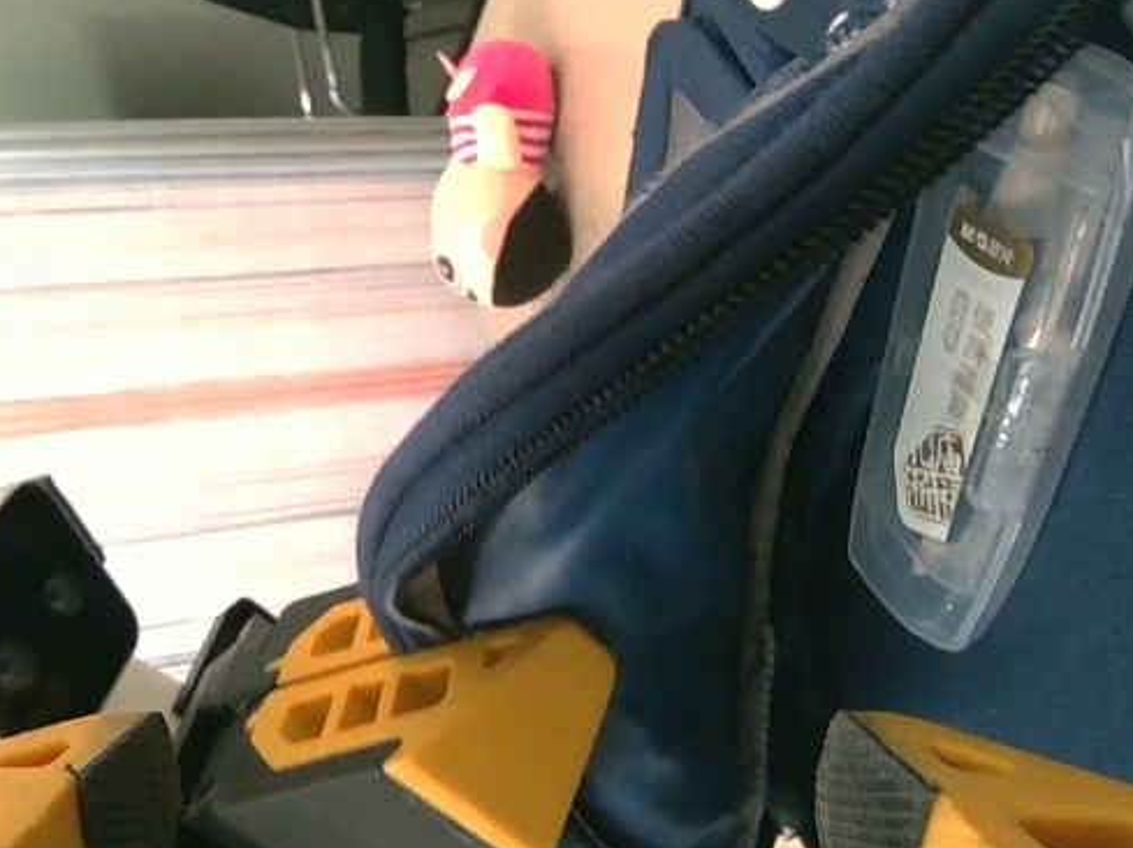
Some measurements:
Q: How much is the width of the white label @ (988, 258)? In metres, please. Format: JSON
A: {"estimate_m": 0.015}
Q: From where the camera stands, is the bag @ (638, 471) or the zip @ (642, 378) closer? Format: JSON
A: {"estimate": "zip"}
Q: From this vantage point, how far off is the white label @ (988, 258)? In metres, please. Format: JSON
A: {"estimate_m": 0.169}
